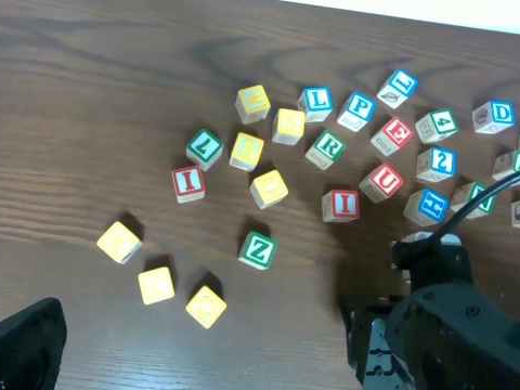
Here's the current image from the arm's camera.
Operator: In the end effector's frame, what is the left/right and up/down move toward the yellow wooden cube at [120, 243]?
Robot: 10.8 cm to the left, then 12.3 cm down.
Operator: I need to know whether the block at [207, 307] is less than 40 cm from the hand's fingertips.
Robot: Yes.
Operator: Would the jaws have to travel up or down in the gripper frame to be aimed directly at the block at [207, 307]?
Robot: Down.
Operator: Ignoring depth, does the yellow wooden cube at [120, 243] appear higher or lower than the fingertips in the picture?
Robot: Higher.
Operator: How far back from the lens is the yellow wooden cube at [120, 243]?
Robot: About 34.8 cm.
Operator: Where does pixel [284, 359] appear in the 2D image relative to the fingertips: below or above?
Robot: Below.
